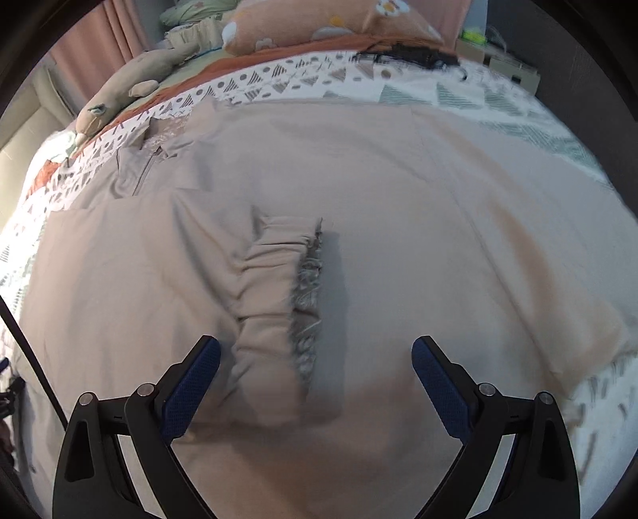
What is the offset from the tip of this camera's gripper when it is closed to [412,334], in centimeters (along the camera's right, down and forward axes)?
(5.1, 0.0, 0.0)

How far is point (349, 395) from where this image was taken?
4.69 inches

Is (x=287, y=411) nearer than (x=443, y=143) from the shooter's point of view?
Yes

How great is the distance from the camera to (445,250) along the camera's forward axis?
0.150 metres

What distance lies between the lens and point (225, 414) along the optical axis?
0.371 ft

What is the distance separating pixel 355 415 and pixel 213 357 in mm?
78

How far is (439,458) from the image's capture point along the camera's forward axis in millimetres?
94

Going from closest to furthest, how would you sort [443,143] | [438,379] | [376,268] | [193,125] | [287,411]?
[438,379] < [287,411] < [376,268] < [443,143] < [193,125]

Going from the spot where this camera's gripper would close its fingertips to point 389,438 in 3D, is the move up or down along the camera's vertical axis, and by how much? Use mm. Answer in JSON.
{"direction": "down", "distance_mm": 52}

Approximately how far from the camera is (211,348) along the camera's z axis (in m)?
0.107

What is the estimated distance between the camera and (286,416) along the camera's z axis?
114mm

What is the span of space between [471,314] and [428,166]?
0.434 feet

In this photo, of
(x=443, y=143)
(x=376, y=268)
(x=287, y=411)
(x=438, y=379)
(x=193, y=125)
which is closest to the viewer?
(x=438, y=379)

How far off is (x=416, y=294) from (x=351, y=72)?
0.386 metres

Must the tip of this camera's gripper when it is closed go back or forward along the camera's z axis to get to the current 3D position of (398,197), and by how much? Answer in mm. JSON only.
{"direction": "forward", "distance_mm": 48}

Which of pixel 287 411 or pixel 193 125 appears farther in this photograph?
pixel 193 125

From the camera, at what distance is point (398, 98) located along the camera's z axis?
0.272m

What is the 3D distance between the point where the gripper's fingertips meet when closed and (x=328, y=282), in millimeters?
35

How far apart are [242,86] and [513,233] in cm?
45.7

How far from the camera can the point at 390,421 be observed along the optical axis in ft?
0.363

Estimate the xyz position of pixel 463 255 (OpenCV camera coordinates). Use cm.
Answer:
(9.6, -0.9, 14.7)

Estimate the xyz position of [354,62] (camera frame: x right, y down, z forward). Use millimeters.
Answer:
(64, -378, 341)

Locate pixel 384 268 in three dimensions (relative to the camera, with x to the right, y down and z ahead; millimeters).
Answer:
(40, 0, 150)

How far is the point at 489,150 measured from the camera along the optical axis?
0.647ft

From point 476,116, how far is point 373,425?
1.191 feet

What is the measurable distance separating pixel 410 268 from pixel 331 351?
6.9cm

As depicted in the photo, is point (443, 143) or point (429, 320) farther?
point (443, 143)
